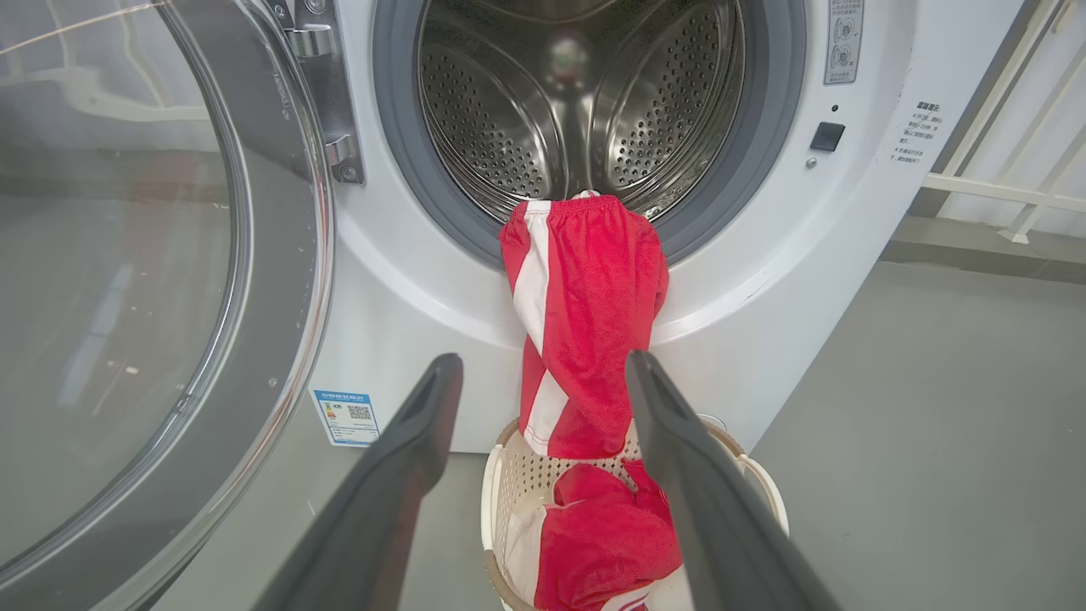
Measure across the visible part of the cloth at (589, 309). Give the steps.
Real span: about 26.4 cm
Opposite edges: (577, 198), (605, 457)
Span in the image = sqrt((605 - 577)^2 + (457 - 198)^2) = 261 px
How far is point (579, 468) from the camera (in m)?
0.519
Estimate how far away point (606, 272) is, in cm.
38.1
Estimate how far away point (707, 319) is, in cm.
43.3
